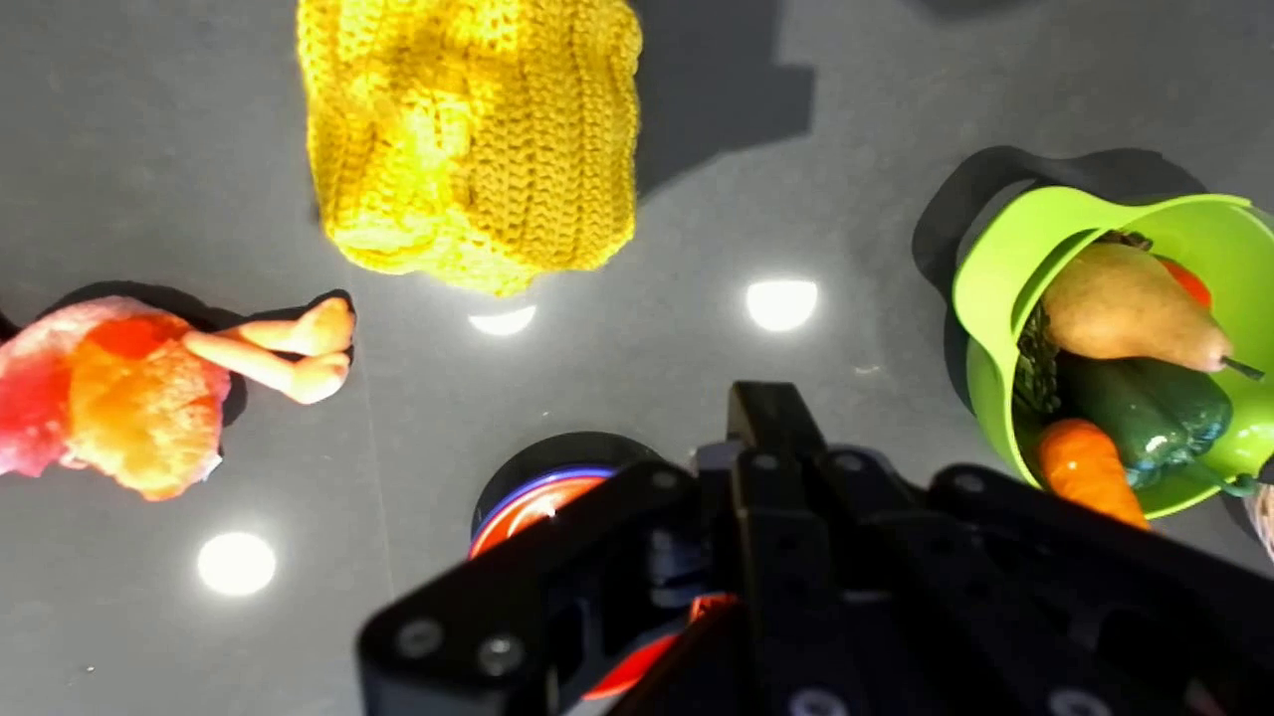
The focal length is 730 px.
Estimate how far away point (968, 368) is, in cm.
42.2
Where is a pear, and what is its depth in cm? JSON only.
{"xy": [1135, 302], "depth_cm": 38.0}
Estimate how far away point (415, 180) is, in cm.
36.4
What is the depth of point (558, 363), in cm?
43.0
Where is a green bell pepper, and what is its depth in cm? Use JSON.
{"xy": [1155, 408], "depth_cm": 39.6}
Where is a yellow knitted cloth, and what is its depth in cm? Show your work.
Location: (478, 149)
Edges: (308, 149), (635, 149)
Apparent span = 635 - 308 = 327 px
Real span ≈ 16.6 cm
Depth = focal length · real span / apparent span = 730 · 16.6 / 327 = 37.1 cm
